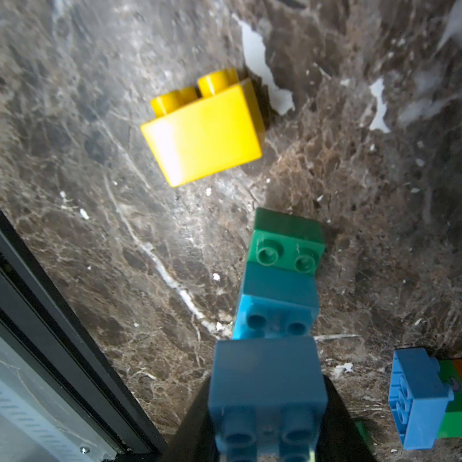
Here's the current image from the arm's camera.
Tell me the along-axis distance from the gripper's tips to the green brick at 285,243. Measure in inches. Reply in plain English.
Measured along the approach axis, the fingertips are short of the green brick at 285,243 by 1.3 inches.
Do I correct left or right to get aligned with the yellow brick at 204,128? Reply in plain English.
With the gripper as reference, the yellow brick at 204,128 sits to the left.
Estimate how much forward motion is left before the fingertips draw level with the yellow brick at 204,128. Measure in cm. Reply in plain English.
Along where the gripper points, the separation between its tips and the yellow brick at 204,128 is 1.8 centimeters.
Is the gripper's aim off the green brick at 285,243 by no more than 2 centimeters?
No.
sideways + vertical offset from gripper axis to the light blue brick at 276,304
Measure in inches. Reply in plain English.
To center the light blue brick at 276,304 on the tool axis, the gripper moves 0.2 inches to the right and 0.8 inches up.
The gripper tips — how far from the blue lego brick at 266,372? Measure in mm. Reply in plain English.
The blue lego brick at 266,372 lies roughly 25 millimeters from the fingertips.
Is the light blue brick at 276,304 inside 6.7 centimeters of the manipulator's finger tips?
Yes.
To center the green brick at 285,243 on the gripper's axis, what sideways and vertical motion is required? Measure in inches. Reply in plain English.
To center the green brick at 285,243 on the tool axis, the gripper moves 0.3 inches to the right and 1.5 inches up.
